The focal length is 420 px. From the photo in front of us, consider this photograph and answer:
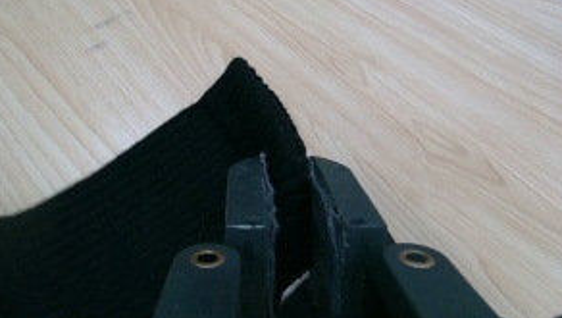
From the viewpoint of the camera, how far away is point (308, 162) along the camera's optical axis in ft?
0.388

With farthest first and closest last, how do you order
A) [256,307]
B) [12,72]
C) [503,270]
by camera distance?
[12,72]
[503,270]
[256,307]

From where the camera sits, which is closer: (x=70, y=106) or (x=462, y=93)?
(x=70, y=106)

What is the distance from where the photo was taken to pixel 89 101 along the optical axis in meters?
0.255

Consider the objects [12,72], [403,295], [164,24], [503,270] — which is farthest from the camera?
[164,24]

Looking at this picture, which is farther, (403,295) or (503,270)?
(503,270)

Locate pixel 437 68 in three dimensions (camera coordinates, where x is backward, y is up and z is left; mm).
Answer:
(-289, 61, -104)

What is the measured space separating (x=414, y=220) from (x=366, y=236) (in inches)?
6.12

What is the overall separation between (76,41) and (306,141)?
0.586 feet

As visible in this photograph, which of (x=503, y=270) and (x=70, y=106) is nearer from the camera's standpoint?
(x=503, y=270)

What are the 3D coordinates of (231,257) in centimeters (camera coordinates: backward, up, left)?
(-7.3, -1.7, 0.9)

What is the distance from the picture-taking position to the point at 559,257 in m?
0.218

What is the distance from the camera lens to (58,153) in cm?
23.3

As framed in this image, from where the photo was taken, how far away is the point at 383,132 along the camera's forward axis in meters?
0.256

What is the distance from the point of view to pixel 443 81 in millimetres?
283

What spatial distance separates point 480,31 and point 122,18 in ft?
0.855

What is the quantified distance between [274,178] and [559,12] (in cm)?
32.4

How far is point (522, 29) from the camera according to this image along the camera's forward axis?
0.318 meters

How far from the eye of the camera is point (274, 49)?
0.291m

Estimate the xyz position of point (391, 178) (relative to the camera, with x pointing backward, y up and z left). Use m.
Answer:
(-0.238, -0.011, -0.061)

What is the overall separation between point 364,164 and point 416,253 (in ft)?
0.554

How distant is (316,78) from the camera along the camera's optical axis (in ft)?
0.911

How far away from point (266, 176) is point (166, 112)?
159 millimetres
